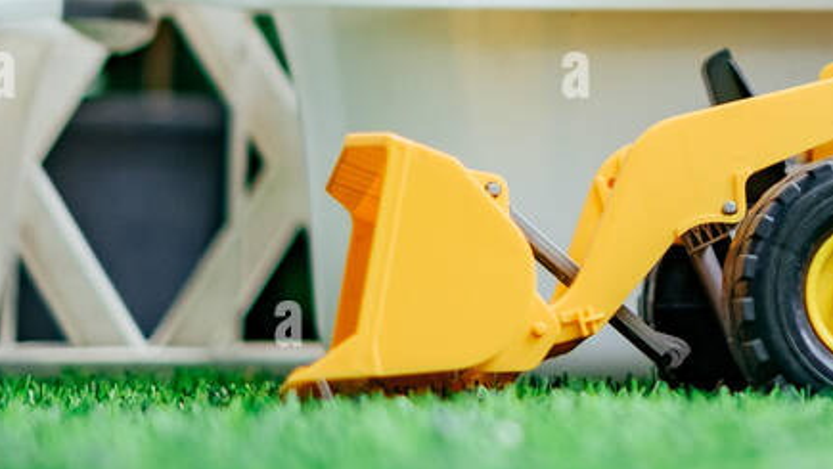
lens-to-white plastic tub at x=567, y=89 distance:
1.27 meters
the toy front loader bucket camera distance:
1.11 meters
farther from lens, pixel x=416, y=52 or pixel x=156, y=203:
Pixel x=156, y=203
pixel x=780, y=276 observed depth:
1.11 meters
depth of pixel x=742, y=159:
1.16 meters
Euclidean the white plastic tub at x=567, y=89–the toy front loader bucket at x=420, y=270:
0.18 meters
